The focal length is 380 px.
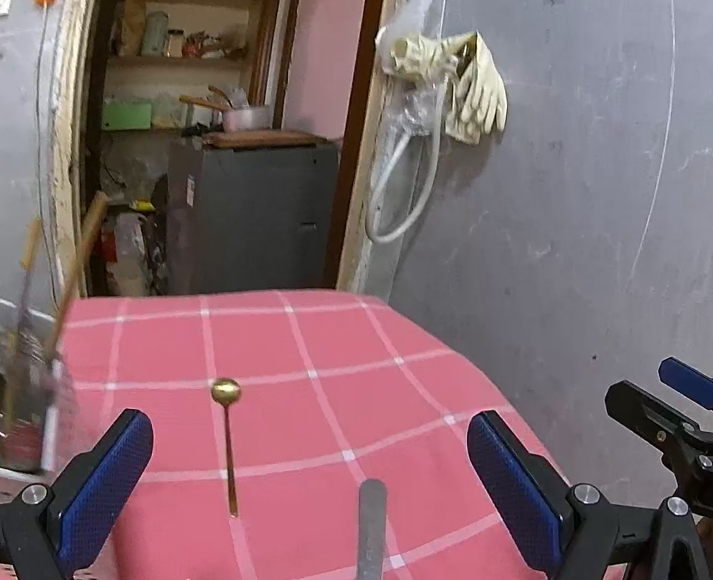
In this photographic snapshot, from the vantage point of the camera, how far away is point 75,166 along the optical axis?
57.6 centimetres

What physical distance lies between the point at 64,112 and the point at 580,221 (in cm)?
98.0

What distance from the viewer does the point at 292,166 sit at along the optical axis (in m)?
1.205

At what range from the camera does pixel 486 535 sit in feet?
0.779

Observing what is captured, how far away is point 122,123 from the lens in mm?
1408

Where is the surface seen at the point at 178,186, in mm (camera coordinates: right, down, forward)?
(-648, -390, 1263)

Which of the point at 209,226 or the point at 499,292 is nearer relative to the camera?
the point at 499,292

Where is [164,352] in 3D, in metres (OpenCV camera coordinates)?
(-0.198, 0.065, 0.356)

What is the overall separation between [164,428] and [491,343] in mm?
711

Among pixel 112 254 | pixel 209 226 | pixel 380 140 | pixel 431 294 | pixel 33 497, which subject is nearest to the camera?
pixel 33 497

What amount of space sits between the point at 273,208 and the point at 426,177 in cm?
56.4

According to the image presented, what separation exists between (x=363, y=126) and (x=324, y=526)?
886 mm

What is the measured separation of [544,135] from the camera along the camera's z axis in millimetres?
646

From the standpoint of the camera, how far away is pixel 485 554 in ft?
0.727

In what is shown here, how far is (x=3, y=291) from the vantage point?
533 millimetres

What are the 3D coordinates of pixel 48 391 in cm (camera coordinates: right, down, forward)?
(-13.0, 4.3, 11.9)

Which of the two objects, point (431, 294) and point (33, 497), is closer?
point (33, 497)

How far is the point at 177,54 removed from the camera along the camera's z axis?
4.940 ft

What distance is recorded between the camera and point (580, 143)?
0.583 metres

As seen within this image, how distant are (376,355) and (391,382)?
45mm

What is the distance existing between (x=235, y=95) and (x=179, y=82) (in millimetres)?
331

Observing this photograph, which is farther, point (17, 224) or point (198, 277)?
point (198, 277)

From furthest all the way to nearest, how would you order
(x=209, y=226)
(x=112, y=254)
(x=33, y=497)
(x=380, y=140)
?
(x=112, y=254) > (x=209, y=226) > (x=380, y=140) > (x=33, y=497)
